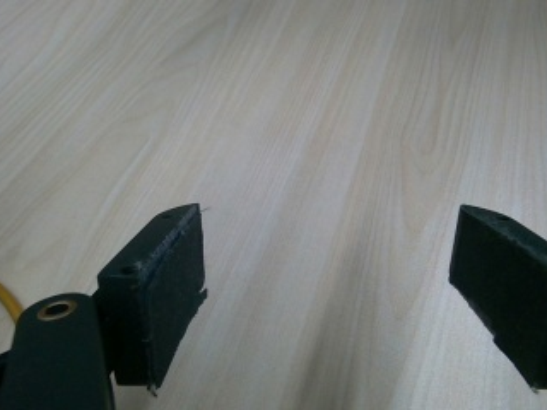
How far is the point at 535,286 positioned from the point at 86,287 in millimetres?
181

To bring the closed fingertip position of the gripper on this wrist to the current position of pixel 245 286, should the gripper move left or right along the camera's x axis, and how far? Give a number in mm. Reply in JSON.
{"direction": "left", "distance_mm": 29}

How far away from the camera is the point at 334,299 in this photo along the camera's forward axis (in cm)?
16.7

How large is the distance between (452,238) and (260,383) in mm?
112

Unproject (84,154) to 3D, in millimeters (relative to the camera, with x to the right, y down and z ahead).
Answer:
(-112, -30, 227)

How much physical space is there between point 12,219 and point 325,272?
0.169 metres

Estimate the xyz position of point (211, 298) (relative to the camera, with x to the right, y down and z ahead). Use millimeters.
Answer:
(-28, 43, 173)

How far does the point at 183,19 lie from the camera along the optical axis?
292mm

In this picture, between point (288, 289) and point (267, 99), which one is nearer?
point (288, 289)

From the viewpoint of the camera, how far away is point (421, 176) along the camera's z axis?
0.648 feet

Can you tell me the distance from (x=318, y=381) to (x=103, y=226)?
13.3 centimetres

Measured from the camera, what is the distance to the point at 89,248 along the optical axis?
193 mm

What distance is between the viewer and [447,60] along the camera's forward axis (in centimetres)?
24.4

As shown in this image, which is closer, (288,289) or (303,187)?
(288,289)

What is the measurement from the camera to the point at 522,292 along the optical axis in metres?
0.072

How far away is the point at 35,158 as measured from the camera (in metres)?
0.229

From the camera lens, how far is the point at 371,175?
201 millimetres

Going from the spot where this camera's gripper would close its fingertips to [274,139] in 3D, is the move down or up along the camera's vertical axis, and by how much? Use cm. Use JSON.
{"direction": "up", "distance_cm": 4.6}

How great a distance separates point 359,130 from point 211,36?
0.459ft

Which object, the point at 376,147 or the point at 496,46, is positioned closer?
the point at 376,147

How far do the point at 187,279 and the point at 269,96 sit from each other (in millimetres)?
173

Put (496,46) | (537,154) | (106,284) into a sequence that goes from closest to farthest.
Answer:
(106,284) → (537,154) → (496,46)

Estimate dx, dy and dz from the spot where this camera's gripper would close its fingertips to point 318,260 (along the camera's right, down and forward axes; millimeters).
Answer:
(5, 19, 65)

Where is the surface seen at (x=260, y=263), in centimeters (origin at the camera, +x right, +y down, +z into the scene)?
(-0.6, 2.8, 18.0)

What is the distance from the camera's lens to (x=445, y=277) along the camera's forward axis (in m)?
0.168

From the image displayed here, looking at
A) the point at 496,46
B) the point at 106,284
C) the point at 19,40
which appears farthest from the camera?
the point at 19,40

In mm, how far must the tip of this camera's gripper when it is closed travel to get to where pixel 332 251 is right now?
70
